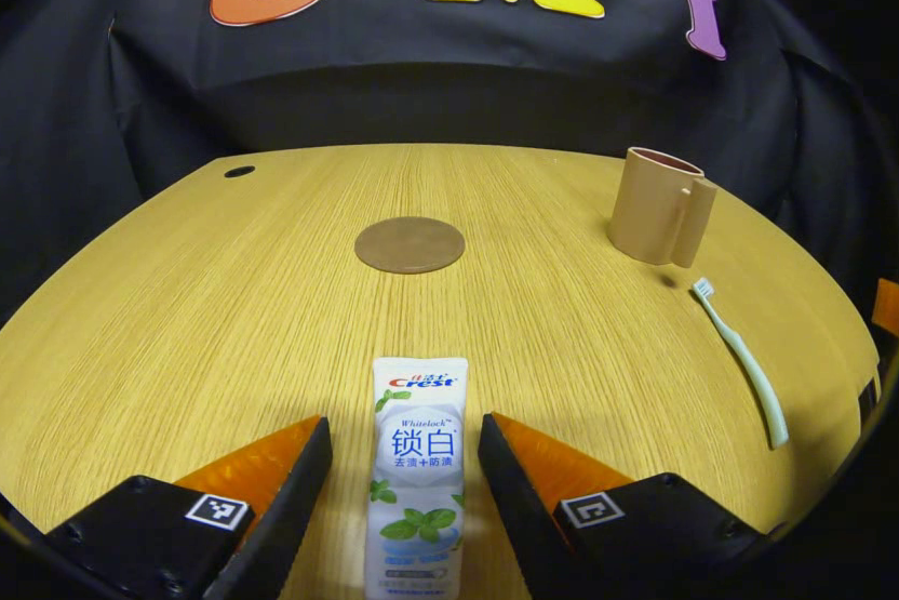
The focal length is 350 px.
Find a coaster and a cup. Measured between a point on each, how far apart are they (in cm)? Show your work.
Coaster: pixel (411, 244), depth ≈ 26.1 cm
Cup: pixel (658, 220), depth ≈ 20.8 cm
Difference across the image ≈ 18.7 cm
Depth difference = 26.1 - 20.8 = 5.3 cm
Total distance = √(difference across the image² + depth difference²) = √(18.7² + 5.3²) = 19.4 cm
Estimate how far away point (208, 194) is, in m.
0.394
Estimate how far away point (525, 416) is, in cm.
14.0
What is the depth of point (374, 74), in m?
0.471
